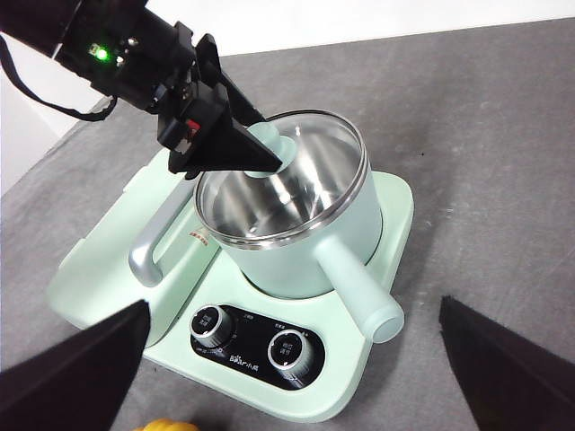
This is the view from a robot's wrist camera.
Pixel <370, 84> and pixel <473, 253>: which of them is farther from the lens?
pixel <370, 84>
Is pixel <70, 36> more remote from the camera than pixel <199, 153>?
no
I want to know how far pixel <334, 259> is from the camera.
about 12.2 inches
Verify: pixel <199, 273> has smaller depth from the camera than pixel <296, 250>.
no
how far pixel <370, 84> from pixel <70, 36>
about 19.2 inches
